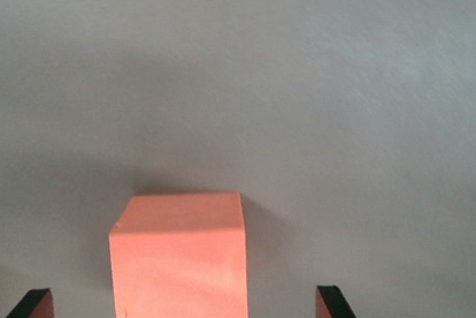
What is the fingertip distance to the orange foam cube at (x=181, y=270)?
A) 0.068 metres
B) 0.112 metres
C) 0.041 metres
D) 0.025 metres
C
